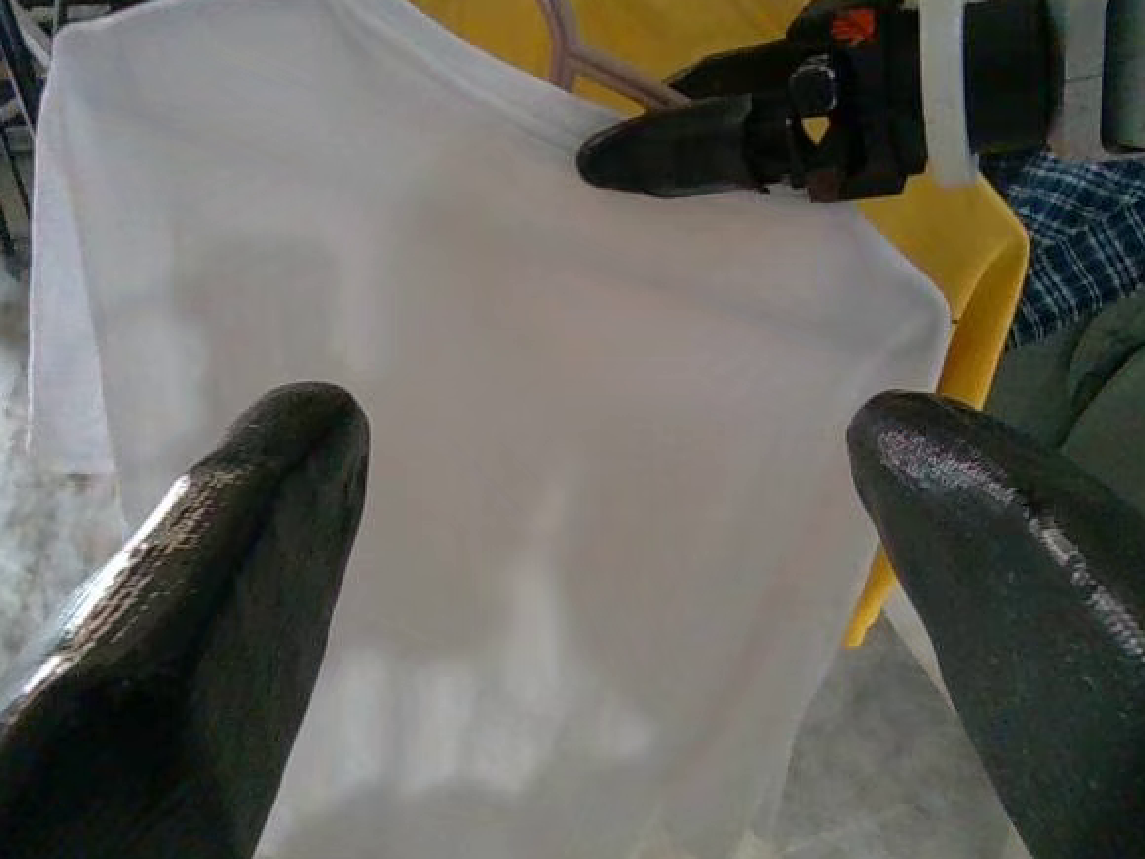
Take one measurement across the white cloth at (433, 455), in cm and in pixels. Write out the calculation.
True size ≈ 40.5 cm
Edge pixels: (35, 306), (848, 611)
Apparent size = √((848 - 35)² + (611 - 306)²) = 868 px
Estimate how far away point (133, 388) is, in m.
0.394
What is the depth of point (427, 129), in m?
0.308
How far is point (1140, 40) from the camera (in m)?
0.208
